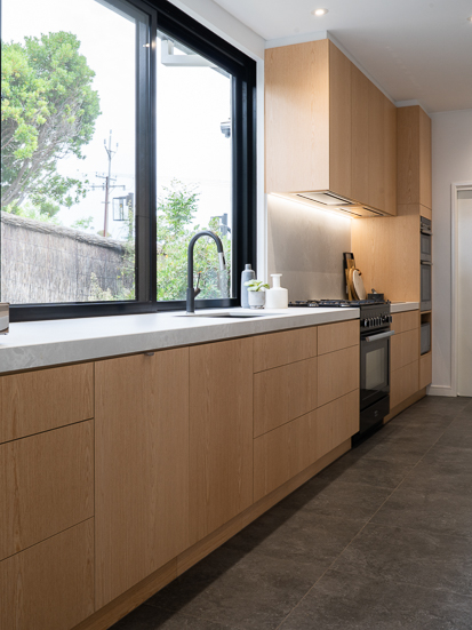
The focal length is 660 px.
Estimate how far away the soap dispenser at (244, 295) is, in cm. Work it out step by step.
Edge pixels: (250, 263), (242, 307)
Actual span ≈ 25.8 cm
Span in the image = √((250 − 242)² + (307 − 263)²) = 45 px
Distance = focal length × actual span ÷ span in the image = 660 × 25.8 ÷ 45 = 378.4 cm
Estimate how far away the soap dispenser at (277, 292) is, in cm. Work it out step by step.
Edge pixels: (276, 273), (276, 309)
Actual span ≈ 21.0 cm
Span in the image = 309 − 273 = 36 px
Distance = focal length × actual span ÷ span in the image = 660 × 21.0 ÷ 36 = 385.0 cm
